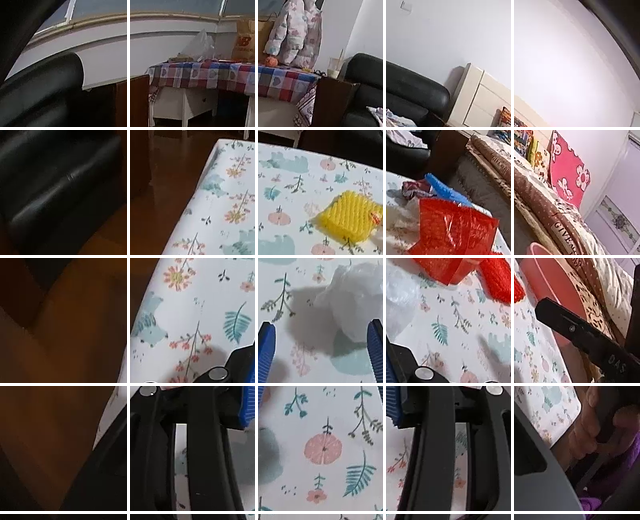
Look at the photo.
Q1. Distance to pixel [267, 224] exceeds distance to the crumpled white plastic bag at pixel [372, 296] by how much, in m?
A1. 0.089 m

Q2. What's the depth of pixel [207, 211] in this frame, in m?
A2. 0.216 m

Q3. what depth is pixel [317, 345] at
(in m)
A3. 0.167 m

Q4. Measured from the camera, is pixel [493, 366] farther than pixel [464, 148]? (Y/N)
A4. N

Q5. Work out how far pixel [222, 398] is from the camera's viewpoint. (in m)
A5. 0.068 m

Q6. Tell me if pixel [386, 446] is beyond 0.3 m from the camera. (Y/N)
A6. N

